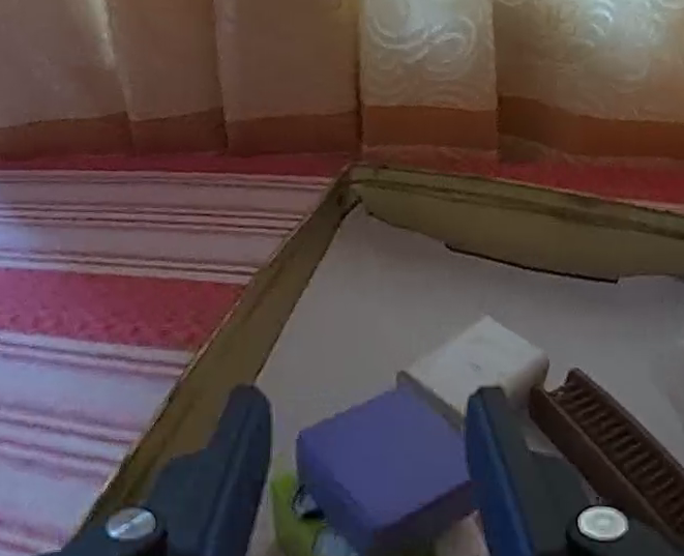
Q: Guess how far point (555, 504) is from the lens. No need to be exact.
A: Approx. 3 in
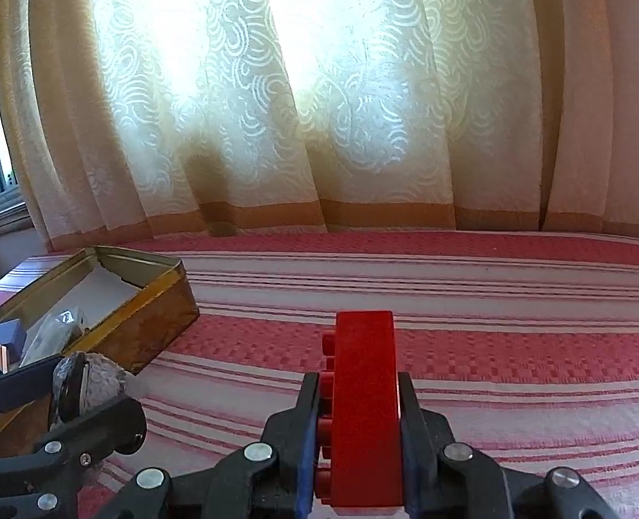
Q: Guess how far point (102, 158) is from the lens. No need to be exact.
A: Approx. 17 in
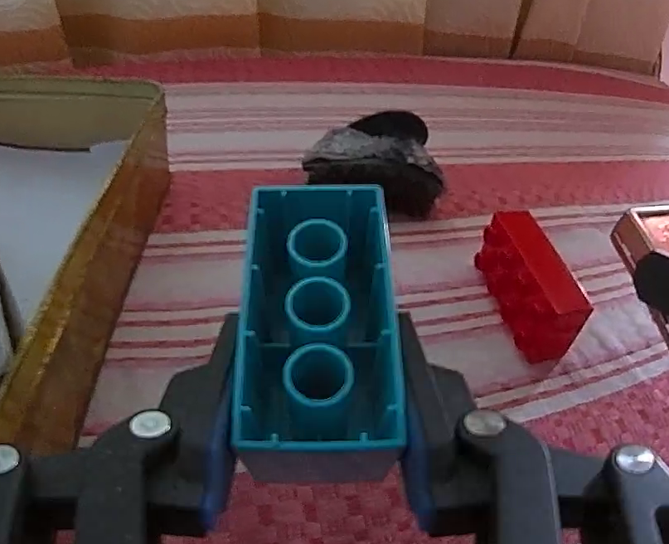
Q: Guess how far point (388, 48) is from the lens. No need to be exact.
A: Approx. 17 in
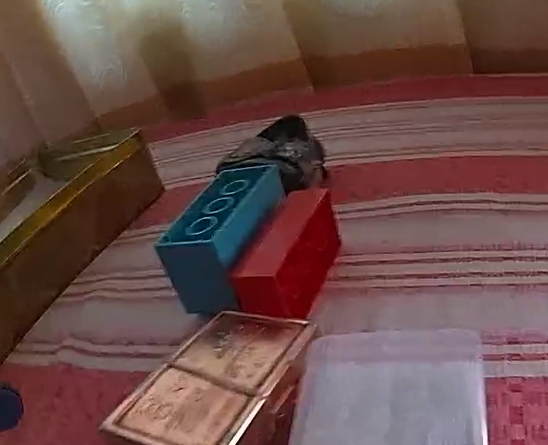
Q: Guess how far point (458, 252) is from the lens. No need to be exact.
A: Approx. 8 in
